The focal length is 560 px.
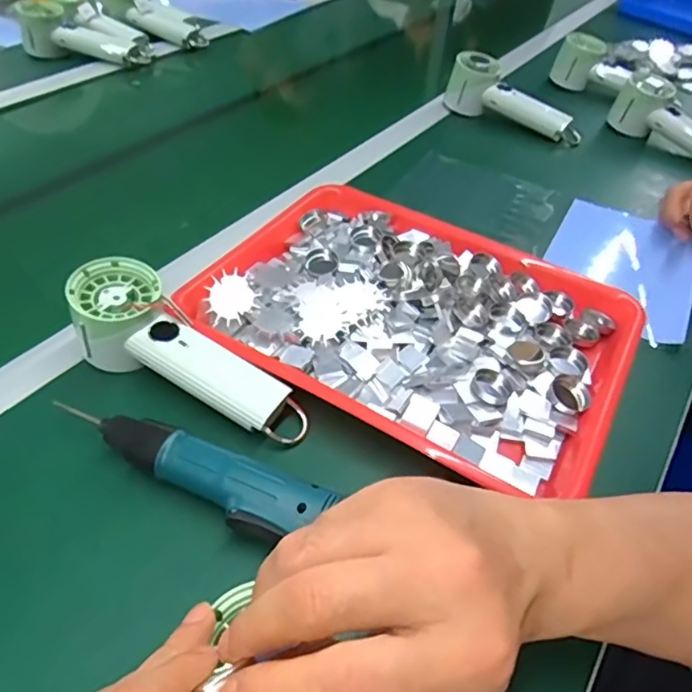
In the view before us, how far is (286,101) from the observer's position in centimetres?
178.6

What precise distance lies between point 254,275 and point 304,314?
0.247 ft

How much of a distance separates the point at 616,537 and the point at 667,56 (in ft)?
3.372

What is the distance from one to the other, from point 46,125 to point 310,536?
1.786m

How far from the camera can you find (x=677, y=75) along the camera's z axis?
97.4 cm

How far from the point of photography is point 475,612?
185 mm

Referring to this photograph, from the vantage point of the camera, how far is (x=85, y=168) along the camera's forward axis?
1.741 meters

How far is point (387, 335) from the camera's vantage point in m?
0.452

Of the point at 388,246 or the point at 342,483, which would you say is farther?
the point at 388,246

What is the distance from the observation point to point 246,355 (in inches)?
16.27

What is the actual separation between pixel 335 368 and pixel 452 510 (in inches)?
8.42

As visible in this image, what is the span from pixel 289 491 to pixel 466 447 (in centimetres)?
13.0

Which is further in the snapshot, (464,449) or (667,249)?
(667,249)

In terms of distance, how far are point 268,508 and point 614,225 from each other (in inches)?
19.66

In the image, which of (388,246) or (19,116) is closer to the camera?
(388,246)

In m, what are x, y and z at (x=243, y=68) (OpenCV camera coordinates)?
(-0.303, -0.821, 1.669)

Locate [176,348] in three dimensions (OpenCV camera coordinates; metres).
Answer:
(-0.120, 0.002, 0.397)

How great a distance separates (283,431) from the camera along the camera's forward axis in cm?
40.4

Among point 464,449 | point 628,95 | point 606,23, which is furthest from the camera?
point 606,23

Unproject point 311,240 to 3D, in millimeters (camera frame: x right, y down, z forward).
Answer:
(-33, -101, 541)

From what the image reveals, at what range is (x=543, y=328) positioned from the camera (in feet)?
1.574

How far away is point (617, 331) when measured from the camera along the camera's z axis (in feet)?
1.559

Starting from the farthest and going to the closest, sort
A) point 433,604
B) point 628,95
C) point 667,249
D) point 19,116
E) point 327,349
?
point 19,116, point 628,95, point 667,249, point 327,349, point 433,604
